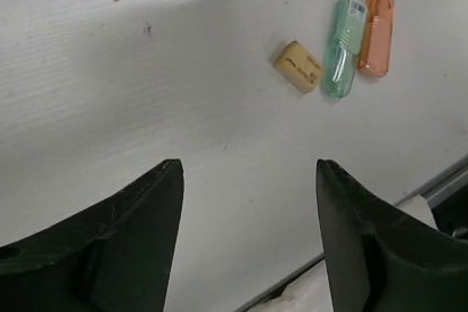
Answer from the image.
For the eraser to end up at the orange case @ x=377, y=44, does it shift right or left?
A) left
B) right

B)

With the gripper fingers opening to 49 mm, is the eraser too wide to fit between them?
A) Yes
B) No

B)

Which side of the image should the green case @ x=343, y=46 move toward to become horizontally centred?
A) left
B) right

A)

